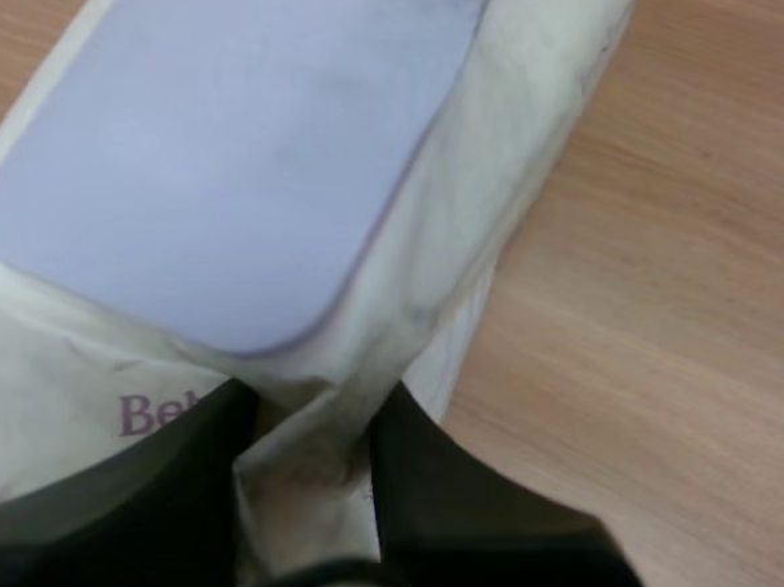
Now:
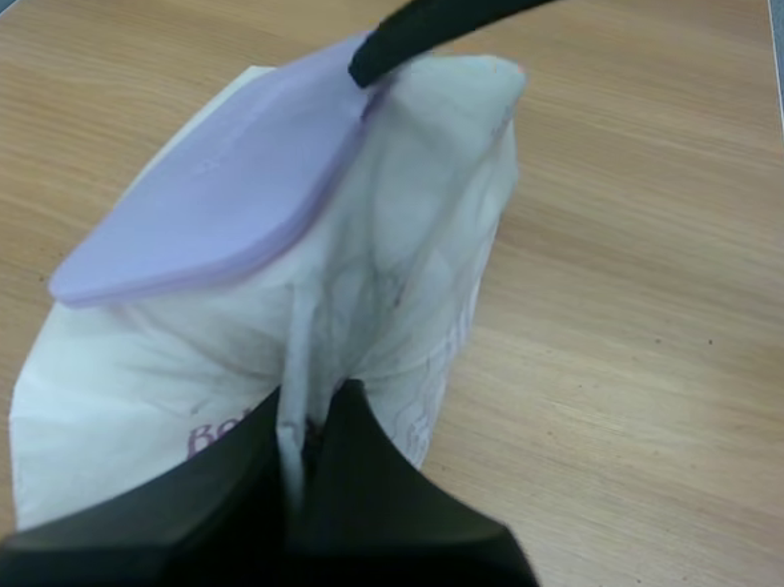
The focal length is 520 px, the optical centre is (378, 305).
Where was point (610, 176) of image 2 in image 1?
out of view
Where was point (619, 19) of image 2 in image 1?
out of view
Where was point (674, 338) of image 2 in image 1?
out of view
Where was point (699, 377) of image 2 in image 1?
out of view
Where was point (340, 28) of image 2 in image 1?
out of view
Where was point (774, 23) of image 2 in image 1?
out of view
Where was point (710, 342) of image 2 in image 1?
out of view
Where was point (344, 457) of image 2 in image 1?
on the gripper
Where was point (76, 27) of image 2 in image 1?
out of view
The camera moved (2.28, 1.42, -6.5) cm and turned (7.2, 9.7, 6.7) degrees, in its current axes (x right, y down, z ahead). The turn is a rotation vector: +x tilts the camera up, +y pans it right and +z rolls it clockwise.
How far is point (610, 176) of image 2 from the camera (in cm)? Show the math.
In image 1: out of view, so can't triangulate
Depth ≈ 27.4 cm
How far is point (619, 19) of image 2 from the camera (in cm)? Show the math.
In image 1: out of view, so can't triangulate
Depth ≈ 34.6 cm
